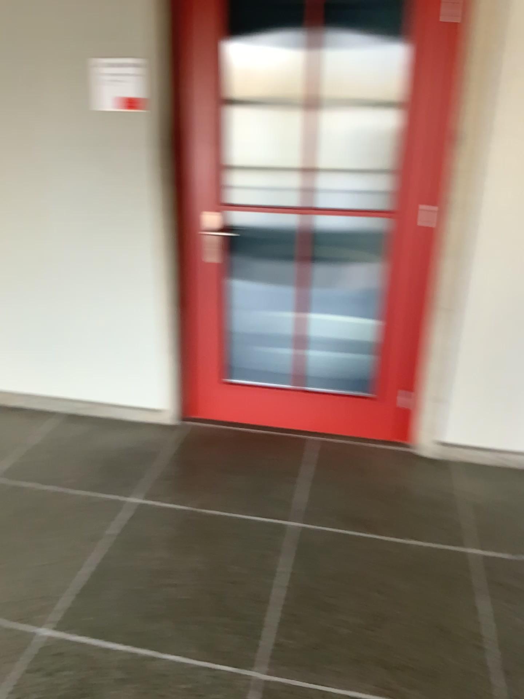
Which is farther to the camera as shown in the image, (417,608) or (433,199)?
(433,199)

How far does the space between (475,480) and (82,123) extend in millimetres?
2375

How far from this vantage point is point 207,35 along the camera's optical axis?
2.44 m

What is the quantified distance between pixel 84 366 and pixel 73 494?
0.84 meters

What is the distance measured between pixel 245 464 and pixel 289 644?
1.01 metres

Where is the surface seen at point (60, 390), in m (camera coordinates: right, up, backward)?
(-1.09, -0.23, -3.17)

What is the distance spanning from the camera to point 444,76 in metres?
2.33

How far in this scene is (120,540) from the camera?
2.18 m

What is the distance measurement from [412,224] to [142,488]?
5.32 feet

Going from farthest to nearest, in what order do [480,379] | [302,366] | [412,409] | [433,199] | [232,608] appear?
1. [302,366]
2. [412,409]
3. [480,379]
4. [433,199]
5. [232,608]

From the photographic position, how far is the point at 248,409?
9.86 ft

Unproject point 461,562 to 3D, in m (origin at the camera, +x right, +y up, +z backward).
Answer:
(0.72, -0.78, -2.12)

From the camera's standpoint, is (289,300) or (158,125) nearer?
(158,125)

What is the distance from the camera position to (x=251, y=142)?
101 inches

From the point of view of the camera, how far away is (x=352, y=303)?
12.3ft

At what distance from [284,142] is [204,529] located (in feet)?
5.40

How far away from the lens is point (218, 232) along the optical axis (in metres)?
2.78

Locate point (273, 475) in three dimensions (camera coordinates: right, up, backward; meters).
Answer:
(0.04, -0.57, -2.62)

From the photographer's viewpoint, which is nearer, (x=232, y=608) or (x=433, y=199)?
(x=232, y=608)

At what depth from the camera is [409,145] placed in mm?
2418

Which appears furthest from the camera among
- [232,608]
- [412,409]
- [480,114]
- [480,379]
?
[412,409]

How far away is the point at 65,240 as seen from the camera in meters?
2.86

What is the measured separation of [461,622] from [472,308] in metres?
1.27
